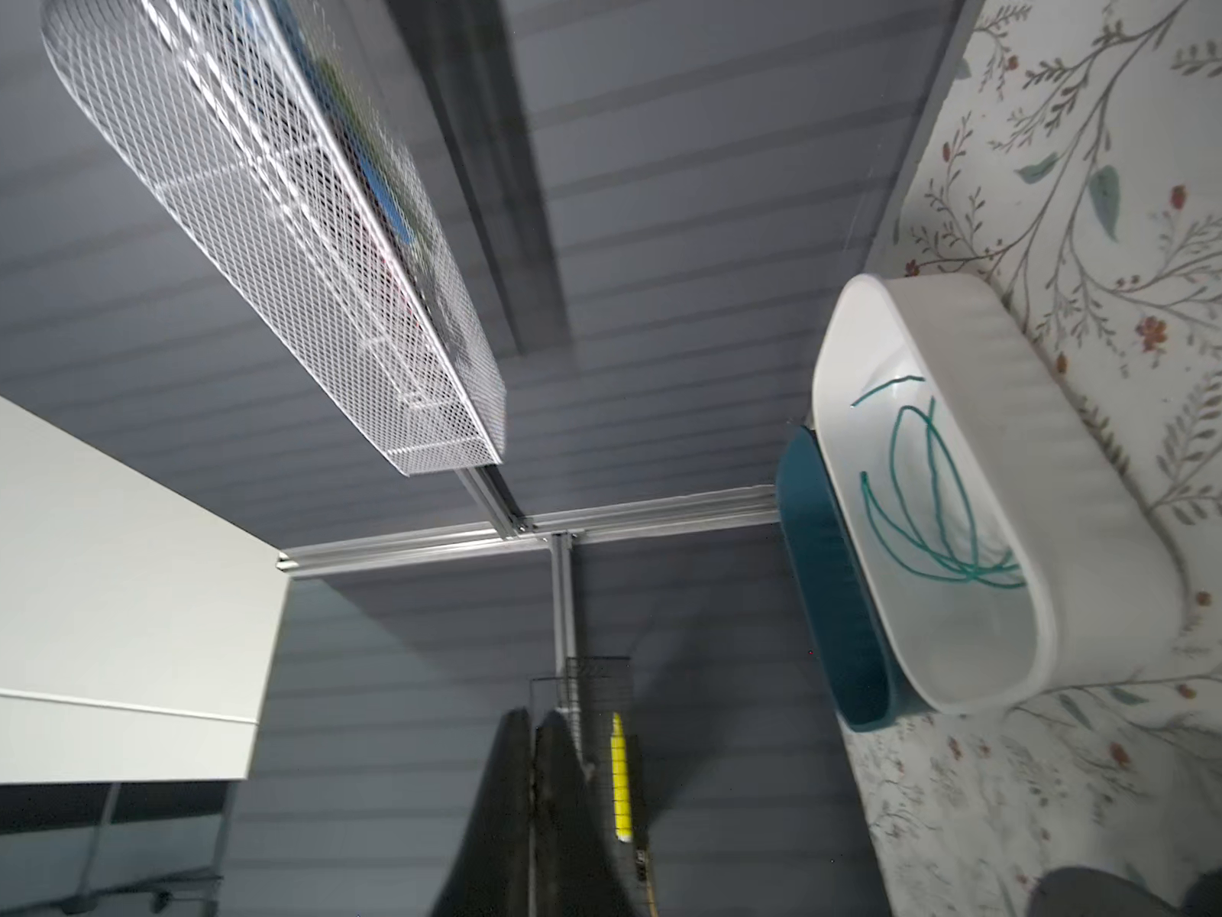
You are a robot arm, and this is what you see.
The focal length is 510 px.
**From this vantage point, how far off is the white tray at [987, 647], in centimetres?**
32.3cm.

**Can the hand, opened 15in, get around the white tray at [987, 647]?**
Yes.

